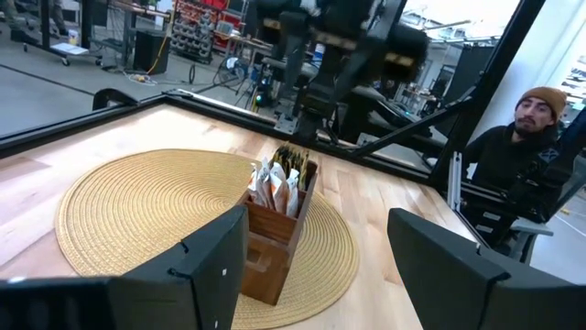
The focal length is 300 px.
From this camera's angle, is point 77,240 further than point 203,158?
No

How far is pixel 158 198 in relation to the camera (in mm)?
355

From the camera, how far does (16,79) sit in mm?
2631

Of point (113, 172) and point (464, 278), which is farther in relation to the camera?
point (113, 172)

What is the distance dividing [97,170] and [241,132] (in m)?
0.367

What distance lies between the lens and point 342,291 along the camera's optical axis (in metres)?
0.336

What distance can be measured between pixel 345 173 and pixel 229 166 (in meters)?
0.298

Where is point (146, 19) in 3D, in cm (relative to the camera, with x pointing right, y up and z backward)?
(-195.5, 195.1, -386.3)

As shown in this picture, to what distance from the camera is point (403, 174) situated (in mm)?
805

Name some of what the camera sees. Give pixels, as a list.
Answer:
- person [526, 137]

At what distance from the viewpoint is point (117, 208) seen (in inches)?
12.41

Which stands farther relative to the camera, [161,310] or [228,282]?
[228,282]

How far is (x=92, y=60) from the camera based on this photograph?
149.56 inches

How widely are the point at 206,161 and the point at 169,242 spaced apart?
0.212 meters

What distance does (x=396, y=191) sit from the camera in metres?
0.692

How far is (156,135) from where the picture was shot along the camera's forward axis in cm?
54.1

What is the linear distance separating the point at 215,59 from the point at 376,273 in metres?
4.463

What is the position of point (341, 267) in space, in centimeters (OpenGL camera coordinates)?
(5.9, -12.5, -37.3)
